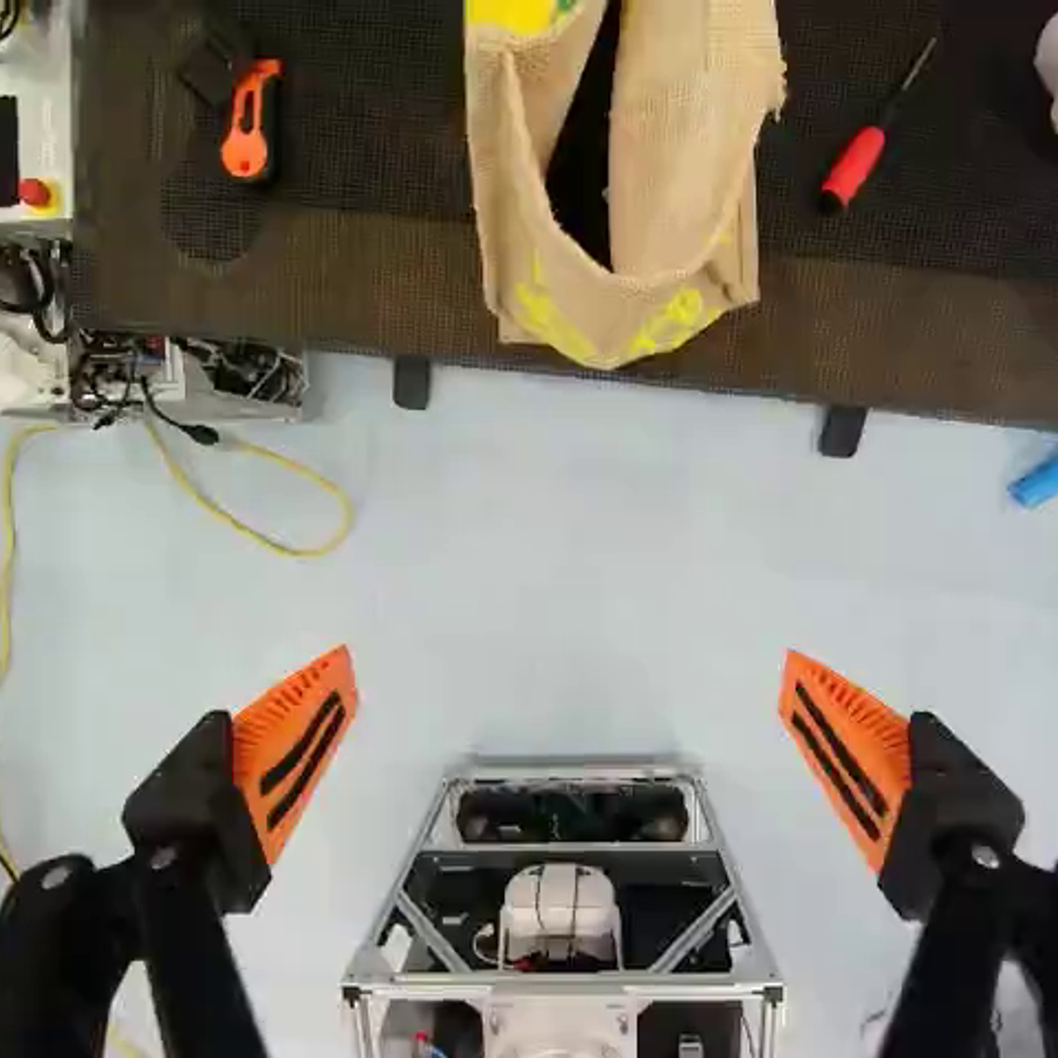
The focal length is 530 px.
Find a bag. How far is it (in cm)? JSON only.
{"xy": [697, 78], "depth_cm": 19.1}
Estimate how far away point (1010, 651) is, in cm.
113.9
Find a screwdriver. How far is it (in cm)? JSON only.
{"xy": [860, 155], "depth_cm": 40.6}
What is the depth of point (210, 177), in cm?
44.6
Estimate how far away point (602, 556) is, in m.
1.128
